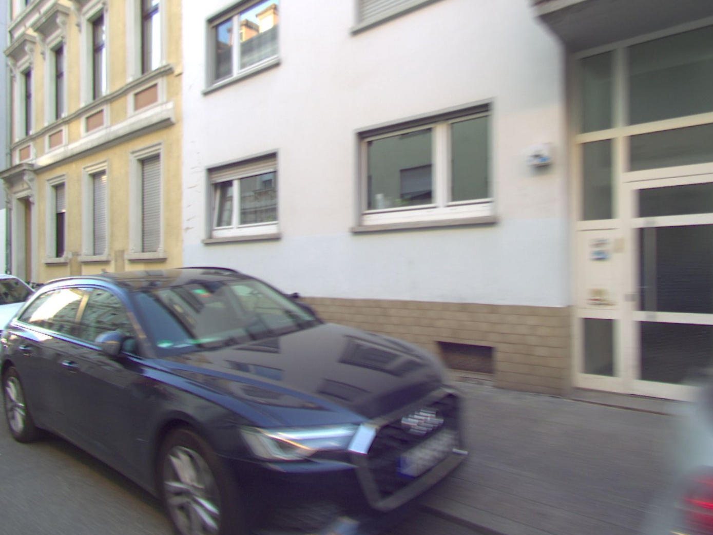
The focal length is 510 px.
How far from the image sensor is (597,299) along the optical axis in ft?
17.7

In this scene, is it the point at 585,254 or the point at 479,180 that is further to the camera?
the point at 479,180

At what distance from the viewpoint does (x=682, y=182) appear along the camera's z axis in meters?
4.92

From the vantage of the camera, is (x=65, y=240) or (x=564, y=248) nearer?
(x=564, y=248)

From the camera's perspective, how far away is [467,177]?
445 inches

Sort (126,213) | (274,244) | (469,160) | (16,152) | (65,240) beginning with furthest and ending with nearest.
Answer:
(16,152)
(65,240)
(126,213)
(469,160)
(274,244)

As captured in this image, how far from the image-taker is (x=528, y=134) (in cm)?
555

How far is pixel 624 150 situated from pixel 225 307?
424 cm

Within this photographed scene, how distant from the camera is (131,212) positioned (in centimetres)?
1106

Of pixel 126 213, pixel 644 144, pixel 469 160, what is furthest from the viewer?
pixel 126 213

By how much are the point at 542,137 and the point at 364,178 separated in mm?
2471

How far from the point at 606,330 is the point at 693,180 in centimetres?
160

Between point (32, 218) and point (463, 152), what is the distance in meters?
14.1

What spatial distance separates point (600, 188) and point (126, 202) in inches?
380

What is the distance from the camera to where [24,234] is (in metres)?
15.9

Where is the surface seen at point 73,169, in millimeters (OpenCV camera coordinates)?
(-7431, -2507, 13166)

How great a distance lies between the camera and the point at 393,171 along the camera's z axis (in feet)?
31.3

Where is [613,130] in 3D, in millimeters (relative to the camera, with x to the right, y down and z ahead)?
(2605, -1360, 5308)

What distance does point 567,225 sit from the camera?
526 centimetres

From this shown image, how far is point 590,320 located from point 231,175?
621cm

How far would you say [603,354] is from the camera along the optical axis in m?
5.40

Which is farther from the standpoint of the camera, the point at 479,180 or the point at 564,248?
the point at 479,180

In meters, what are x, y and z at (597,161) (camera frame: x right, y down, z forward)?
(2.59, -1.10, 5.60)
